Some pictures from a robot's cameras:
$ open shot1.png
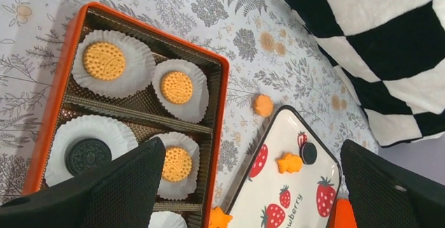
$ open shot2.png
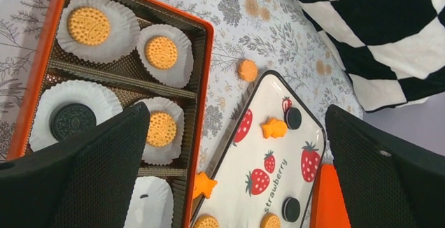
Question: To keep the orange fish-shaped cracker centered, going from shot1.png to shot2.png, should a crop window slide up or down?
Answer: up

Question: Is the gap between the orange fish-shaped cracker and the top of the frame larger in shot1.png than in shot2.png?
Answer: yes

